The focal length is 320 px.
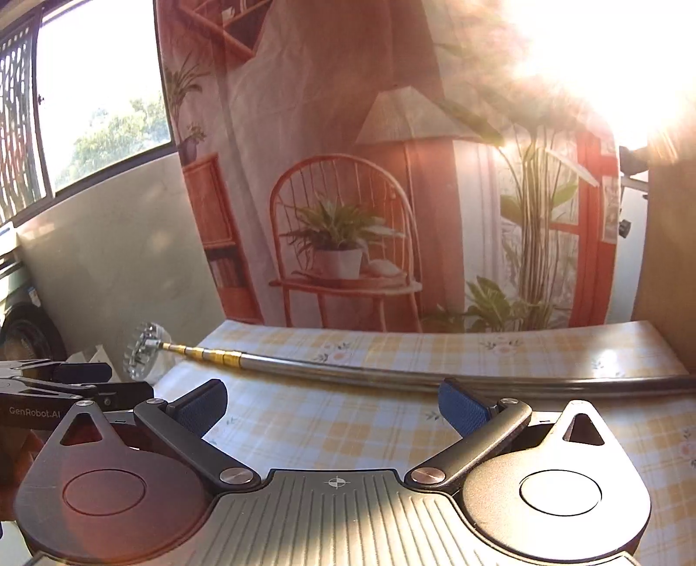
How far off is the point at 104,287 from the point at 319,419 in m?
1.262

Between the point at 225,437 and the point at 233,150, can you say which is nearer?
the point at 225,437

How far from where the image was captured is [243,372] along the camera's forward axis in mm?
540

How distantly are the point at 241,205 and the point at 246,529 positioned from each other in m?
0.966

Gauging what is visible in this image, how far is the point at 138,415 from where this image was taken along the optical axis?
0.246ft

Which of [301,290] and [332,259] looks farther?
[301,290]

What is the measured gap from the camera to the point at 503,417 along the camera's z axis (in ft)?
0.258

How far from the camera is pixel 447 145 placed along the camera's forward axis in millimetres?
609

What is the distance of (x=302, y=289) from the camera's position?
3.190 feet

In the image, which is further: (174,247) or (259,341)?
(174,247)

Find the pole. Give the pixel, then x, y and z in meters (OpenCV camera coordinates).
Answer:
[348, 368], at (0.020, 0.090, 0.455)

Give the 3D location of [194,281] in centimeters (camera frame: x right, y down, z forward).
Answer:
(-59.6, -10.0, 129.8)

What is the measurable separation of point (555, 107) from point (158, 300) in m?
1.512

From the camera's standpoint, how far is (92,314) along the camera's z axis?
1.171m

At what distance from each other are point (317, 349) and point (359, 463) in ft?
0.849

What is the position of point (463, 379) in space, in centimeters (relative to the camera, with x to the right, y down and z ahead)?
(16.4, 9.5, 38.6)

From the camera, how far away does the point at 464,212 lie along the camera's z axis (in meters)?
0.668

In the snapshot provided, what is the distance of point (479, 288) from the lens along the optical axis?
739 mm
